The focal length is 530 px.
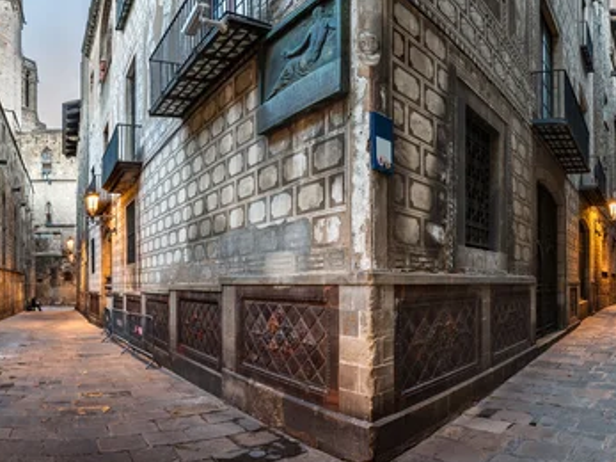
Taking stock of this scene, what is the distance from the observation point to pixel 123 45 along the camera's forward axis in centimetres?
1194

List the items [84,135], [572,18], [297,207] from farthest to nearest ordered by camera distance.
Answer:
[84,135], [572,18], [297,207]

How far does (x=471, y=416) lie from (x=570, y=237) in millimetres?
7974

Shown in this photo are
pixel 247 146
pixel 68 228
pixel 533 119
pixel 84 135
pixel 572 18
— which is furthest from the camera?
pixel 68 228

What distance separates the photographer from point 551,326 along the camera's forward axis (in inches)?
399

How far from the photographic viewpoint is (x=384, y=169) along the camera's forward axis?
4.00 metres

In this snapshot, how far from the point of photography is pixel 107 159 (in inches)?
447

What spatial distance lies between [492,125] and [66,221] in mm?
38175

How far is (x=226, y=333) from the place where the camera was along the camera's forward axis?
559 centimetres

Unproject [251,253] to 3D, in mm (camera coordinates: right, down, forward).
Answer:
(-577, 222, 5280)

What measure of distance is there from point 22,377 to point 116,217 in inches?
250

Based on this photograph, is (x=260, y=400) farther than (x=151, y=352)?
No

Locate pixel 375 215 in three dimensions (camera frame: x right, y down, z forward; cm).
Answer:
(50, -11, 394)

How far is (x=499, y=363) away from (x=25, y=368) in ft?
21.8

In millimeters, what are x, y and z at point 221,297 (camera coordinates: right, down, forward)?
(-966, 733, 5790)

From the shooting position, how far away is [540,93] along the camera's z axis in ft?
29.3

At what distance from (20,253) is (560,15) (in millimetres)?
25065

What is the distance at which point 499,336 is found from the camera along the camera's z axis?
21.0ft

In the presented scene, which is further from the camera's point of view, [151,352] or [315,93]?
[151,352]

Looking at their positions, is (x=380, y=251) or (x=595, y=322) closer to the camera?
(x=380, y=251)

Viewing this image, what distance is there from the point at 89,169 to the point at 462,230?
1644 centimetres

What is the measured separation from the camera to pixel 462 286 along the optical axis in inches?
208

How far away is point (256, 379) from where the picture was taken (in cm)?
505
